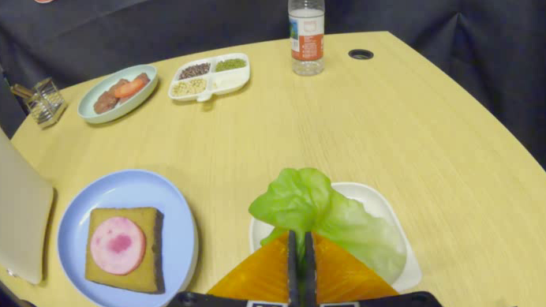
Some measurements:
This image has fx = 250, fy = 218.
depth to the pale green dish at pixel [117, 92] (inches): 18.3
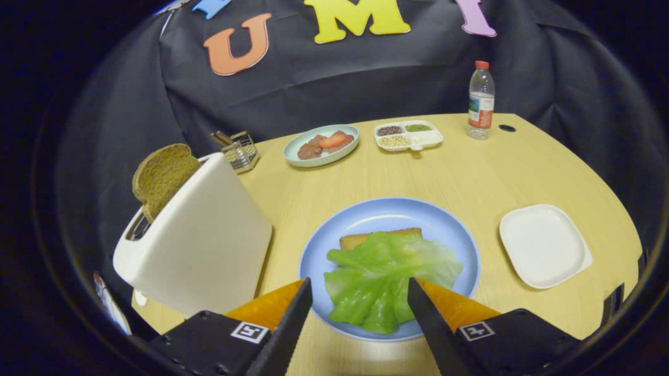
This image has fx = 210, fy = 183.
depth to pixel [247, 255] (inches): 9.3
